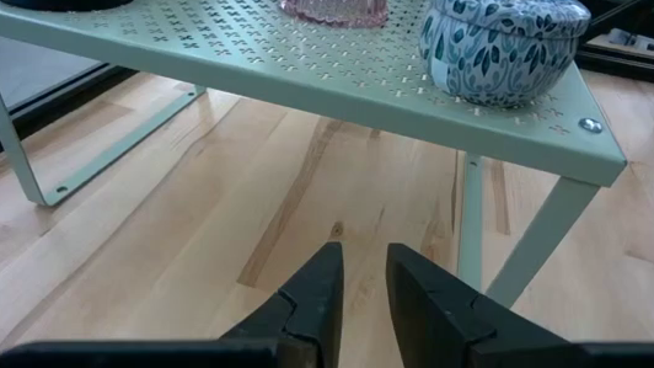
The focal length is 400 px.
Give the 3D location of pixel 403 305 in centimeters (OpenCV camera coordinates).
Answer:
(1.7, 2.7, 8.7)

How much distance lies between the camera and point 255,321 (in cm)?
6.4

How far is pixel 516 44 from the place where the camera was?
12.9 cm

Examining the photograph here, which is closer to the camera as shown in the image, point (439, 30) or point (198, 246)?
point (439, 30)

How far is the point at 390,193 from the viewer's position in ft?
0.963

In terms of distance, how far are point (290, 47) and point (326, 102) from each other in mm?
45

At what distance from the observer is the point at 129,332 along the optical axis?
0.198 metres

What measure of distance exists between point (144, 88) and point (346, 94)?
31.1 cm

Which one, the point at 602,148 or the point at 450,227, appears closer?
the point at 602,148

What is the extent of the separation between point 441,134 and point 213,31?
0.117 meters

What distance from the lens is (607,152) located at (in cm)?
13.1

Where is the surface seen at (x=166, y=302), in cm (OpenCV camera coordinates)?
(-8.6, 6.4, 21.3)

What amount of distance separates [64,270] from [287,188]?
144mm

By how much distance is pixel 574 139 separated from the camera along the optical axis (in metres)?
0.134

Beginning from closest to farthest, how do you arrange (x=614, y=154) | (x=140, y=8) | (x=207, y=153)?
(x=614, y=154) < (x=140, y=8) < (x=207, y=153)

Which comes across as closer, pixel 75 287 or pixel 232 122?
pixel 75 287

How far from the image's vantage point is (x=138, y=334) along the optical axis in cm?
19.7

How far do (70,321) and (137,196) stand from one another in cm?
9.7

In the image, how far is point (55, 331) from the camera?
0.196 metres

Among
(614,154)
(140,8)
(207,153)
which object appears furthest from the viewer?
(207,153)

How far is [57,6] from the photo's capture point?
0.187 metres

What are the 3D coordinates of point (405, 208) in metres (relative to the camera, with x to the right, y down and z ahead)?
(0.055, 0.018, 0.283)

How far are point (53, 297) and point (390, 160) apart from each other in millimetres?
243
